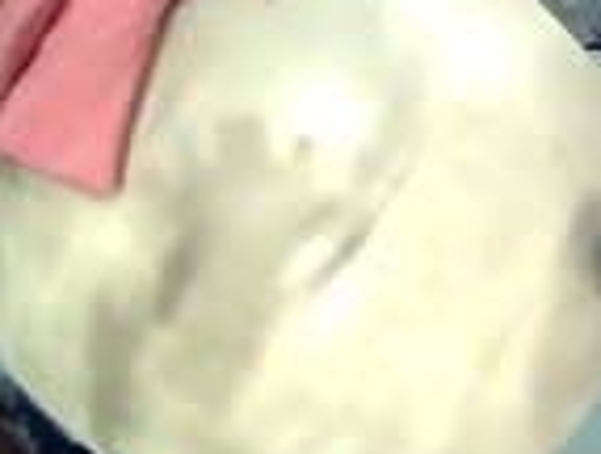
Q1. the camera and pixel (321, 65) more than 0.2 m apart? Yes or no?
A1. yes

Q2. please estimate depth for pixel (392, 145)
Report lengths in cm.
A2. about 26.6 cm

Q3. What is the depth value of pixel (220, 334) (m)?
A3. about 0.300 m

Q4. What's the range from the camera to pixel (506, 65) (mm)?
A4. about 246 mm

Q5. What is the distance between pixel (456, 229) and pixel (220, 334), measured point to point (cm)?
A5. about 24.5 cm

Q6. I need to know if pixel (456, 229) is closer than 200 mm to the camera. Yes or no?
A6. no

